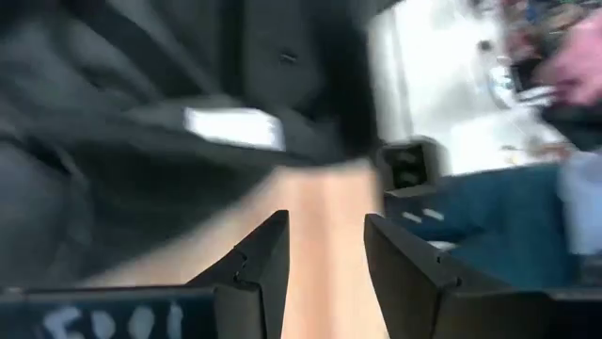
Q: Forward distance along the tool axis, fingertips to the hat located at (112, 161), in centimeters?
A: 3.7 cm.
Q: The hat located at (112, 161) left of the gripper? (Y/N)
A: Y.
